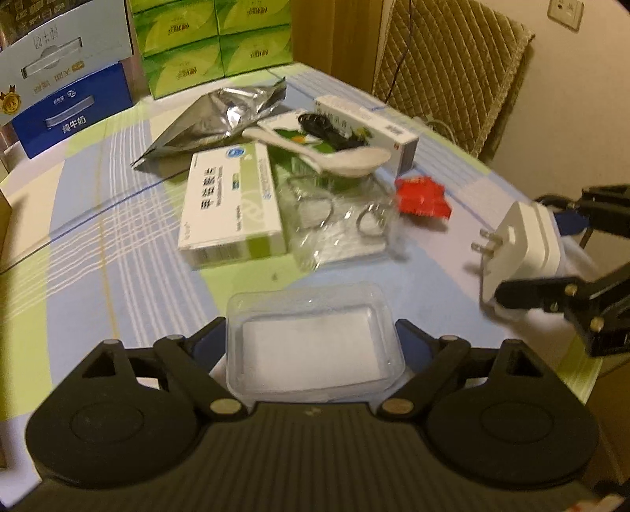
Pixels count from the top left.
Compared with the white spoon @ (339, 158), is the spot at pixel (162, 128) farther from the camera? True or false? True
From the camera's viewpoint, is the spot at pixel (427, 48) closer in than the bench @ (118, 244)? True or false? False
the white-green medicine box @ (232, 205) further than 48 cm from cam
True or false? False
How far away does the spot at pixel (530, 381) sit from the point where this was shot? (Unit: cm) 5.5 cm
